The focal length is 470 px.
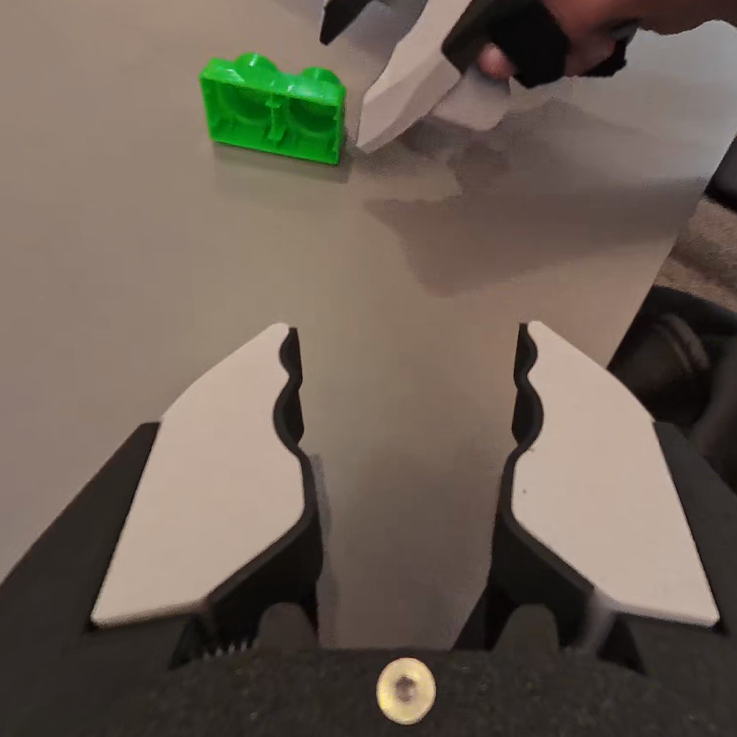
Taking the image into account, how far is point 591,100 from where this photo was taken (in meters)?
0.29

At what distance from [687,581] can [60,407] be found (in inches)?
7.72

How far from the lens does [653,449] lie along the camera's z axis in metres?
0.08

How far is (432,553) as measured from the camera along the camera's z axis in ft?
0.55

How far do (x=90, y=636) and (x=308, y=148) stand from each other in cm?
22.8

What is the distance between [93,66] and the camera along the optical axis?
0.26m

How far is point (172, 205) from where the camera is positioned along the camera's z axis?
0.743 feet

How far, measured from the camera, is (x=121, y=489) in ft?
0.27

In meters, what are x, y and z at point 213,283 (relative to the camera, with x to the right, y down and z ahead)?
(-0.065, -0.036, 0.210)

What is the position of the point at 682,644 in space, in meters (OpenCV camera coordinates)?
(0.038, 0.033, 0.054)

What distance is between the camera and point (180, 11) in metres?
0.29

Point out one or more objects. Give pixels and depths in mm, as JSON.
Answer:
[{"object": "green two-stud mega block", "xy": [273, 113], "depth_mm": 224}]

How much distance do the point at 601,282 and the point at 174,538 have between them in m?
0.22

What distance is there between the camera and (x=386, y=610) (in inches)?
6.30

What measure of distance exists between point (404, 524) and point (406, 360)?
66 millimetres
